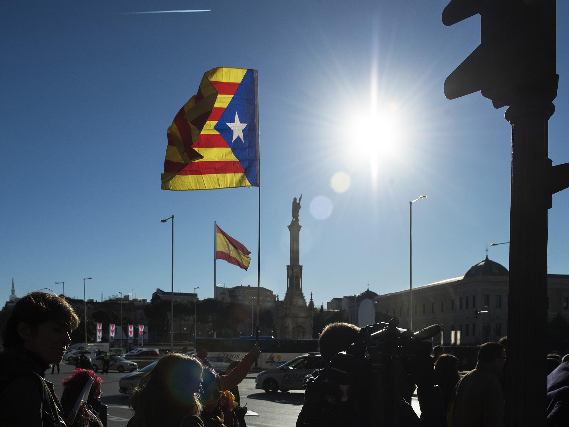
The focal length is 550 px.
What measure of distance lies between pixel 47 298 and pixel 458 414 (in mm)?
3388

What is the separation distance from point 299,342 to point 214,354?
239 inches

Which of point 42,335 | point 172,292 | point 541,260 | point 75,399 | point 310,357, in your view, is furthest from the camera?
point 172,292

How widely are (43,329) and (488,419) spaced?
341 cm

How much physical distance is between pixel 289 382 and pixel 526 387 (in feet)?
73.3

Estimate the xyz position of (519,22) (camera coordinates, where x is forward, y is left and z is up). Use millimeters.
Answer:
(2123, -902, 730)

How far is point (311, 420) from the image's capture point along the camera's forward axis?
277cm

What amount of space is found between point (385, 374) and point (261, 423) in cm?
1121

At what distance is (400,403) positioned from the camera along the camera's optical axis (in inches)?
107

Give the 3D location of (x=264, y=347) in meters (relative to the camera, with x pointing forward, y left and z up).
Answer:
(39.05, 1.39, -9.45)

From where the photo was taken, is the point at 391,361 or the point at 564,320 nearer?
the point at 391,361

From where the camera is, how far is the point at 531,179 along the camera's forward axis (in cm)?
203

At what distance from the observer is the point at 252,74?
397 inches

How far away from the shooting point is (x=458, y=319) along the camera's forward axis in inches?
3048

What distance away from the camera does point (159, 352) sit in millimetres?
59849

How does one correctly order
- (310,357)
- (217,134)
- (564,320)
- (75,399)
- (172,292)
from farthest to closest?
(564,320) > (172,292) > (310,357) > (217,134) > (75,399)

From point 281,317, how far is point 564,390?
5503 cm

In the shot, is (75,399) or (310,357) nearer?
(75,399)

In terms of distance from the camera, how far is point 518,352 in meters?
1.96

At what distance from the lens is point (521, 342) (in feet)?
6.42

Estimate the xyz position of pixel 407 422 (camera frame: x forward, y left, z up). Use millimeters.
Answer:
(2783, -620, -1049)

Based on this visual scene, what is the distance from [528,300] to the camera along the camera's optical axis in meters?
1.97

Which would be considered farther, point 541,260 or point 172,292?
point 172,292
